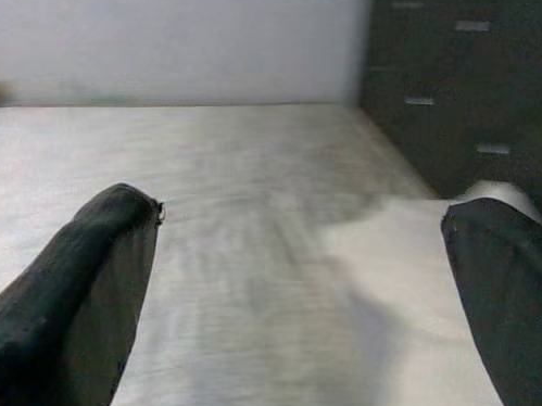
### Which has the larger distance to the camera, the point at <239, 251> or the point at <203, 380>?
The point at <239, 251>.

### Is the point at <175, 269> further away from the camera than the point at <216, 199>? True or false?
False

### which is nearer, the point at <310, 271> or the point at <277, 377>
It looks like the point at <277, 377> is nearer.

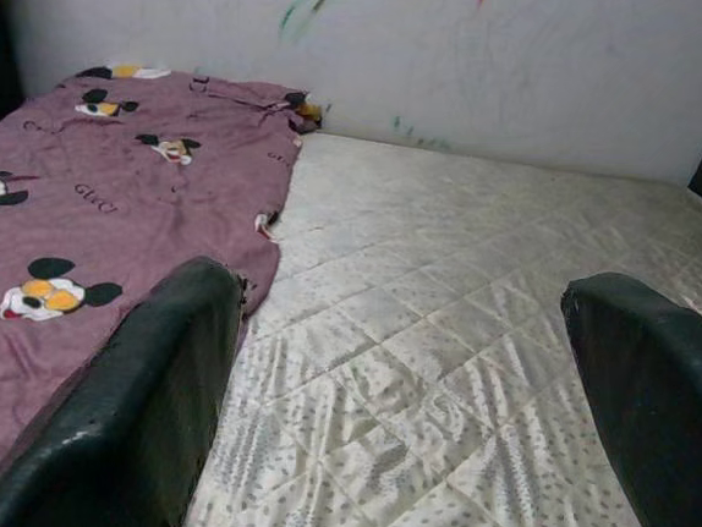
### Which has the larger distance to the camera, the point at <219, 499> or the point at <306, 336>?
The point at <306, 336>.

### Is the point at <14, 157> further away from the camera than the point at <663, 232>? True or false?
False

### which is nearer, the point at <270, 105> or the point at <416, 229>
It looks like the point at <416, 229> is nearer.

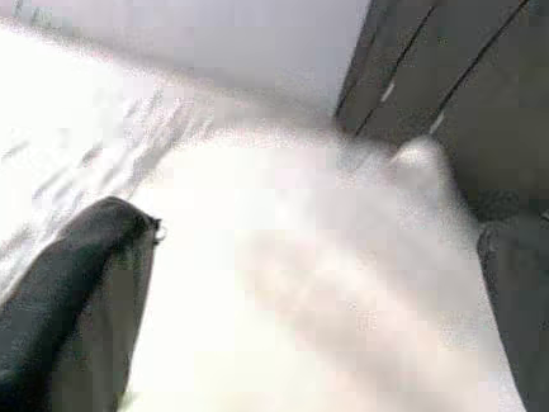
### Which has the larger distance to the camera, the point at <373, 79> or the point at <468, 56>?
The point at <373, 79>.

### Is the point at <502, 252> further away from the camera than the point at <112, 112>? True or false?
False

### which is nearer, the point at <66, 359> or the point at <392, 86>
It looks like the point at <66, 359> is nearer.

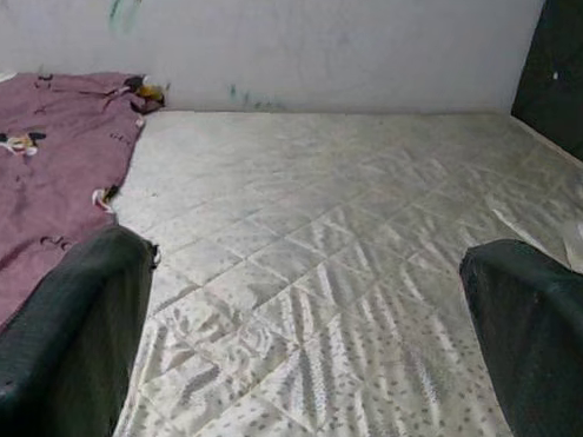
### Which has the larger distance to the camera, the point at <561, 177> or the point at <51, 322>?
The point at <561, 177>.

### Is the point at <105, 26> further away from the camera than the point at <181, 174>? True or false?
True

